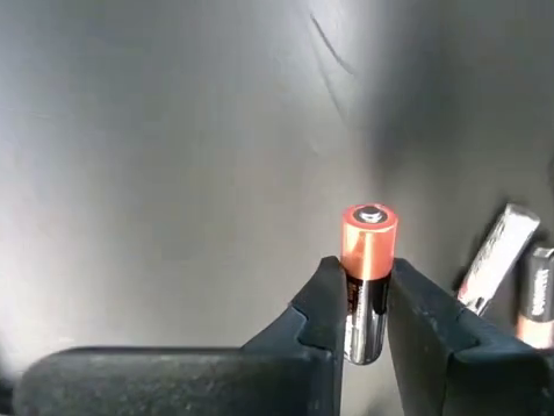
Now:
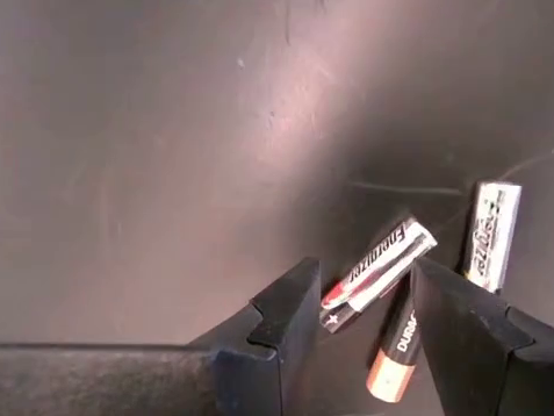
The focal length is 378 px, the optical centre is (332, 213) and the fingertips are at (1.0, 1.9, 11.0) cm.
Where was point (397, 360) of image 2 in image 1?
[535, 320]
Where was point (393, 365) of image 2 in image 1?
[534, 323]
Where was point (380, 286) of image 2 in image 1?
[501, 269]
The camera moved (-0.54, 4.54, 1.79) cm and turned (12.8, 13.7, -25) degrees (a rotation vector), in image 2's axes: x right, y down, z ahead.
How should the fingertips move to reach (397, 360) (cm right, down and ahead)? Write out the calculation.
Same point in image 1: (535, 320)
Lens distortion: small
Corrected for the turn = (535, 320) rotated by (-12.8, -13.7, 25) degrees = (366, 466)
Parallax in y = 466 - 360 = 106 px
Pixels from centre = 466 - 213 = 253 px
Depth = (focal length * move down - pixels from centre * move ahead) / parallax = (378 * 4.54 - 253 * 1.79) / 106 = (1716.12 - 452.87) / 106 = 1263.25 / 106 = 11.9 cm
Right of the camera = (x - centre x) * depth / focal length = (397 - 332) * 11.9 / 378 = 2.0 cm
Down from the camera = (y - centre y) * depth / focal length = (360 - 213) * 11.9 / 378 = 4.6 cm
From the fingertips = (right, down, depth) - fingertips = (2.0, 4.6, 11.9) - (1.0, 1.9, 11.0) = (1.0, 2.7, 0.9) cm
Between the fingers? no
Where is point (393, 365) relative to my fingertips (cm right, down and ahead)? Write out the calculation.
Same point in image 1: (534, 323)
Lens distortion: small
Corrected for the turn = (534, 323) rotated by (-12.8, -13.7, 25) degrees = (364, 469)
Parallax in y = 469 - 365 = 104 px
Pixels from centre = 469 - 213 = 256 px
Depth = (focal length * move down - pixels from centre * move ahead) / parallax = (378 * 4.54 - 256 * 1.79) / 104 = (1716.12 - 458.24) / 104 = 1257.88 / 104 = 12.1 cm
Right of the camera = (x - centre x) * depth / focal length = (393 - 332) * 12.1 / 378 = 2.0 cm
Down from the camera = (y - centre y) * depth / focal length = (365 - 213) * 12.1 / 378 = 4.9 cm
From the fingertips = (right, down, depth) - fingertips = (2.0, 4.9, 12.1) - (1.0, 1.9, 11.0) = (1.0, 3.0, 1.1) cm
Between the fingers? no
